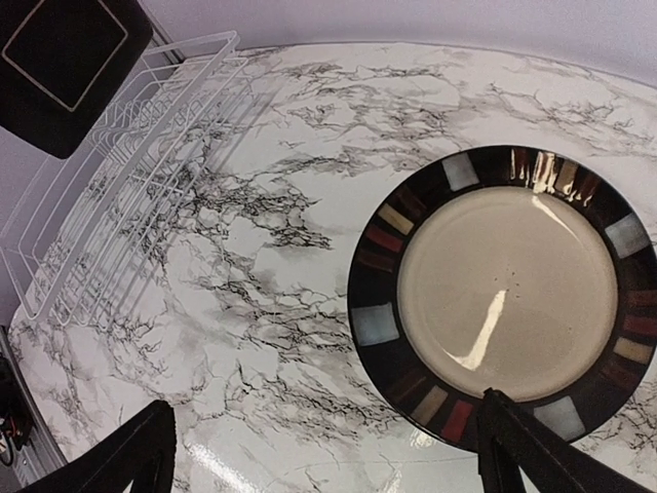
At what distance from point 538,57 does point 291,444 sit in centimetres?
49.9

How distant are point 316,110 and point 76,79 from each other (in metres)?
0.280

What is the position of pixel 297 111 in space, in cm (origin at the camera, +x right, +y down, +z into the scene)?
(-2.9, -17.0, 43.3)

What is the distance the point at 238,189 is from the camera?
15.81 inches

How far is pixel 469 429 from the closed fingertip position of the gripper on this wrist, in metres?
0.127

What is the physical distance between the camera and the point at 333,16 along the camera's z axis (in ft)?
1.553

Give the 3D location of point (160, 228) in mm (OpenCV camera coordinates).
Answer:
(-205, -20, 425)

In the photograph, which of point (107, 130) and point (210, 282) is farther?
point (107, 130)

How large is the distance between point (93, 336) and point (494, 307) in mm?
450

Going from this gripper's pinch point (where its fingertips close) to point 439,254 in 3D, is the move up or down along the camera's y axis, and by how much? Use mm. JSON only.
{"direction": "up", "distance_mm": 44}

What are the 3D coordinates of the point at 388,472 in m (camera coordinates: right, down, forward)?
(0.050, 0.165, 0.216)

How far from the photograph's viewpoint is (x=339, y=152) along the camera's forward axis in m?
0.372

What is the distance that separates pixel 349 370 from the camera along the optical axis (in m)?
0.264

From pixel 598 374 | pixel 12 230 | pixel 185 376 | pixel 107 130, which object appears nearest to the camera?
pixel 598 374

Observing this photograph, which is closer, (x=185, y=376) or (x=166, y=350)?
(x=185, y=376)

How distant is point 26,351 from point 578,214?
29.66 inches

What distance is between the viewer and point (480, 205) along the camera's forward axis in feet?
0.819

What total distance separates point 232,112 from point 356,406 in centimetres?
42.8

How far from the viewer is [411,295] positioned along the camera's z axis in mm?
238

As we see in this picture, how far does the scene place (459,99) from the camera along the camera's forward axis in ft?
1.149

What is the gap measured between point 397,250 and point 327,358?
0.337 ft

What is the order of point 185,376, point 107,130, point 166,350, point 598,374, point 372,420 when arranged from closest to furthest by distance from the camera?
point 598,374
point 372,420
point 185,376
point 166,350
point 107,130

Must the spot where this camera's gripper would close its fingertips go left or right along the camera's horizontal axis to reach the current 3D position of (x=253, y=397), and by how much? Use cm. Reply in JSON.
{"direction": "left", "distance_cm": 5.8}

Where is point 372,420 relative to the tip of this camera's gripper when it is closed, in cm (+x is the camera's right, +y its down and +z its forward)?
(3.8, 7.9, 14.5)

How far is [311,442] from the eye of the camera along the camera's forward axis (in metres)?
0.245

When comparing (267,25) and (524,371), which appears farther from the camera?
(267,25)

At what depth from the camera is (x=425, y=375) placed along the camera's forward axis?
20.3 cm
